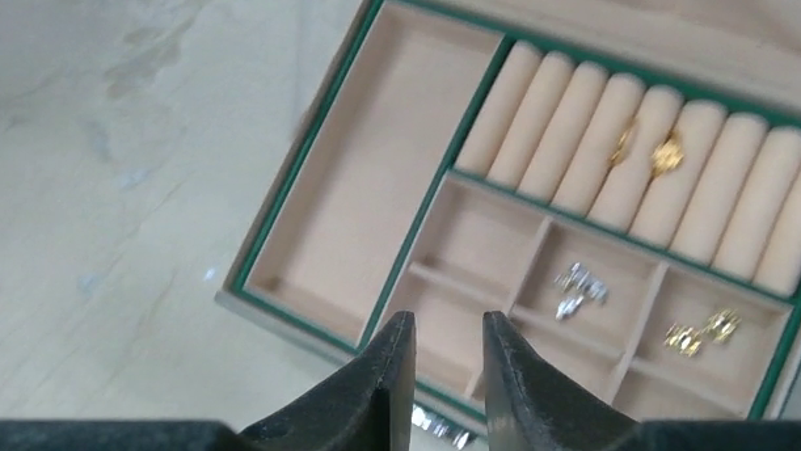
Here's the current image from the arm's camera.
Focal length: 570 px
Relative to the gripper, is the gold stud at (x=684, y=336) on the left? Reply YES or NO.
NO

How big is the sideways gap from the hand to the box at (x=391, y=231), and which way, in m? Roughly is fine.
The lateral shift required before the jaws line up with the box at (x=391, y=231) is 0.03 m left.

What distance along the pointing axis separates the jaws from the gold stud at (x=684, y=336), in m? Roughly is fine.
Along where the gripper points, the separation between its tips and the gold stud at (x=684, y=336) is 0.04 m.

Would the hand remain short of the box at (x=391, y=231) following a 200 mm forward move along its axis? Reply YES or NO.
NO

